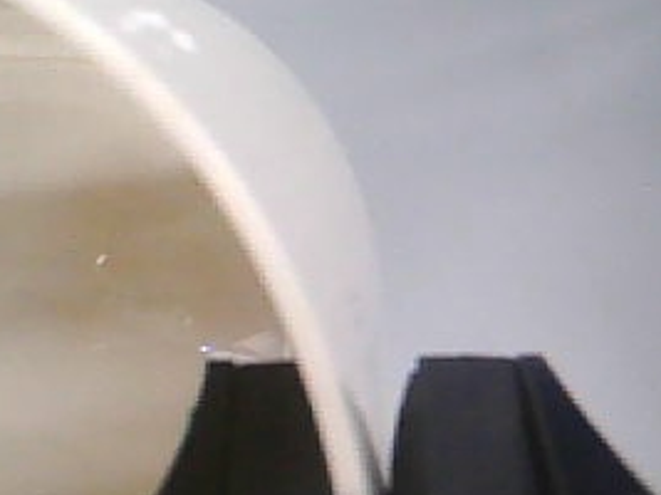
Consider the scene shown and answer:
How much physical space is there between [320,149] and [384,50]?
1.163 metres

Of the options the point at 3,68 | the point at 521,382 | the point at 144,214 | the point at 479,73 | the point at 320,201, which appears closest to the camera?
the point at 521,382

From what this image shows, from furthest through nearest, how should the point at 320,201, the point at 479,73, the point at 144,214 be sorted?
the point at 479,73
the point at 144,214
the point at 320,201

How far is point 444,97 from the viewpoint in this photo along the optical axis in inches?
51.94

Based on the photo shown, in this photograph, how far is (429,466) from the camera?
108 millimetres

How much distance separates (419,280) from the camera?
1196 mm

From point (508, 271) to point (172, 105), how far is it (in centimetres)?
110.3

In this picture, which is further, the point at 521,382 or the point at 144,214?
the point at 144,214

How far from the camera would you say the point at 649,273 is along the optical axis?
1.211 metres

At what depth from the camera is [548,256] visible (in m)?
1.217

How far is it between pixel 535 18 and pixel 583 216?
0.274 metres

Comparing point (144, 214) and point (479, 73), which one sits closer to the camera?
point (144, 214)

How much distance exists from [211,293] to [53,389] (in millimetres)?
39

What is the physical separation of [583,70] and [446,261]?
0.994 feet

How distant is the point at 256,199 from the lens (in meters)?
0.123

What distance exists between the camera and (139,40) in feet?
0.457

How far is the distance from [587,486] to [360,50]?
127.1cm

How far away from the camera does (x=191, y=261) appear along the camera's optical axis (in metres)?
0.214

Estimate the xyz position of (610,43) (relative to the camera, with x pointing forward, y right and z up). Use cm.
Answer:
(137.1, 31.9, 23.2)

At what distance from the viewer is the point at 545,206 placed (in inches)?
49.16

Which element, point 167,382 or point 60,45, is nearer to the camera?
point 60,45

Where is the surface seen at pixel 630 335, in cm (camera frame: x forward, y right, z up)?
(117.4, 28.5, -8.3)

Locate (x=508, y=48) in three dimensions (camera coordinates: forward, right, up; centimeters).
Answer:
(136.2, 20.1, 22.5)
